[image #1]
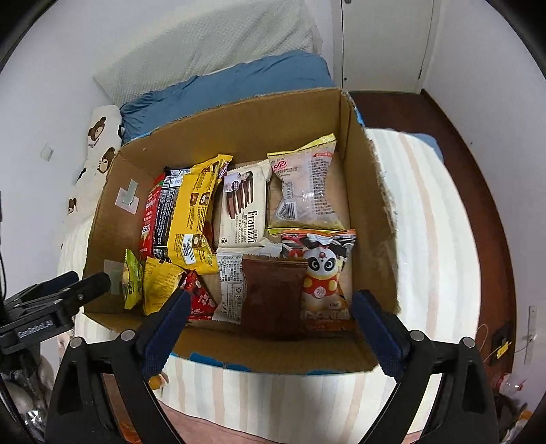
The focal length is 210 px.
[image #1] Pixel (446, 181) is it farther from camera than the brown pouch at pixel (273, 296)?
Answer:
yes
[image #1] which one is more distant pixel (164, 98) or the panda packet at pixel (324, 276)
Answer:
pixel (164, 98)
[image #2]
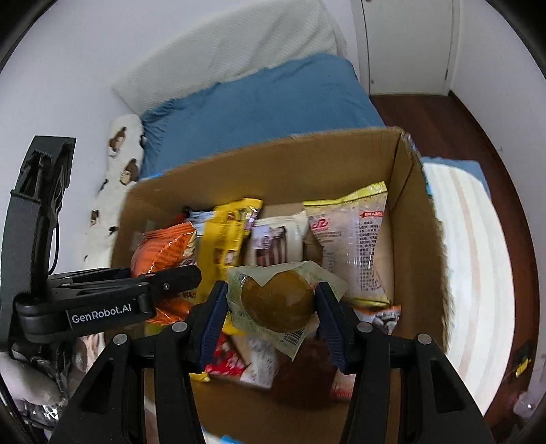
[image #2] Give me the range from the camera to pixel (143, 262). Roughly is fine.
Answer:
approx. 14 centimeters
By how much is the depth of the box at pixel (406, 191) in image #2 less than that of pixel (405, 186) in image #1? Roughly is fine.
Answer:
8 centimeters
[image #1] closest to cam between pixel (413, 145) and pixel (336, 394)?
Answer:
pixel (336, 394)
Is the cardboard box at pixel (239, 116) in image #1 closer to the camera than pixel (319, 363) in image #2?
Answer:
no
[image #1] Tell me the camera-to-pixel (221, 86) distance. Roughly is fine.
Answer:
approx. 92 centimeters
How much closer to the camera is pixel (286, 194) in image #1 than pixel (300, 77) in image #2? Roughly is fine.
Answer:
62 centimeters
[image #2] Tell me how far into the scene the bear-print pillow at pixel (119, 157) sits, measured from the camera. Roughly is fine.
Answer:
approx. 92 centimeters
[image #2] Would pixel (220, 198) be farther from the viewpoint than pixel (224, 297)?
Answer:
yes
